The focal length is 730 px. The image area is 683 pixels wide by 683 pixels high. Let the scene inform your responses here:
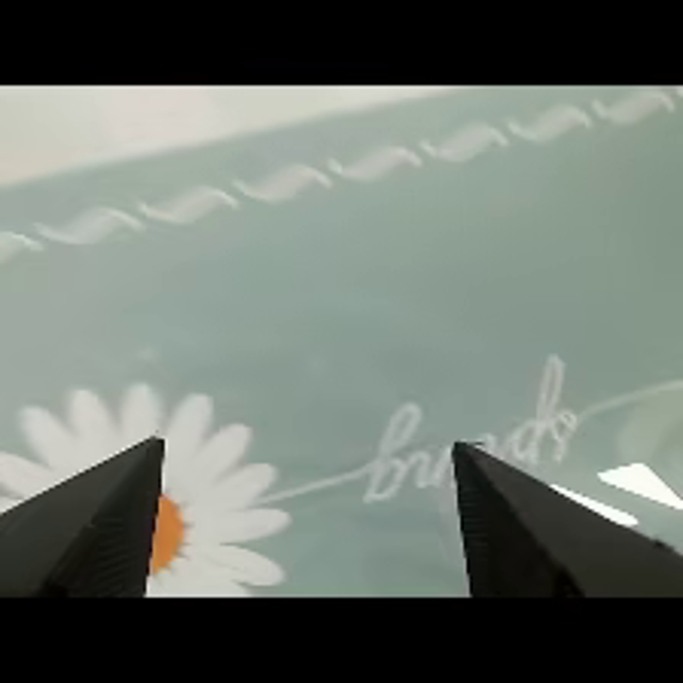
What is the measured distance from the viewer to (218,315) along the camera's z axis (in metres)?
0.271

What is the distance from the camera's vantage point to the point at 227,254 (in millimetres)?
266

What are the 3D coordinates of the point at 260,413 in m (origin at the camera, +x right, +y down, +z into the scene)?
(-0.022, 0.023, 0.284)

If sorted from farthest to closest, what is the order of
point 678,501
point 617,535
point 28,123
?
1. point 678,501
2. point 28,123
3. point 617,535

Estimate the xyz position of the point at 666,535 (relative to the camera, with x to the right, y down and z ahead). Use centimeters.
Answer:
(16.0, 8.4, 33.8)

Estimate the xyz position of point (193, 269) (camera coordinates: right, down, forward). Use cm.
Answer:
(-4.5, -3.0, 26.5)

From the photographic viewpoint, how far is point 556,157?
0.929 feet

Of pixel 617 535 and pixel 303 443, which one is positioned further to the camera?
pixel 303 443

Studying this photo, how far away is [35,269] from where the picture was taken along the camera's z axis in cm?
25.4

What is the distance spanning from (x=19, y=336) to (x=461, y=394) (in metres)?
0.170

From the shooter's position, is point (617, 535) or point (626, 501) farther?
point (626, 501)

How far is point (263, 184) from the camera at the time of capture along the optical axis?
0.262 m

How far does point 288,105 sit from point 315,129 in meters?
0.013

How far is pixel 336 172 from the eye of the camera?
0.267 meters

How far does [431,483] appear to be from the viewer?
306 mm

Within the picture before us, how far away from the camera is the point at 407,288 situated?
28.4cm

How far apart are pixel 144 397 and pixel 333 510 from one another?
0.090 m

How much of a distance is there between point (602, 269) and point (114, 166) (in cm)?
19.4

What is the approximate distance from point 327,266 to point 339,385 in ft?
0.155

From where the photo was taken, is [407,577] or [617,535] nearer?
[617,535]

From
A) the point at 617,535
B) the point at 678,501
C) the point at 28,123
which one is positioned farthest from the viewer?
the point at 678,501

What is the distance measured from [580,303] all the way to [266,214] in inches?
5.30

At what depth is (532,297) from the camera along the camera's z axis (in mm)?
296
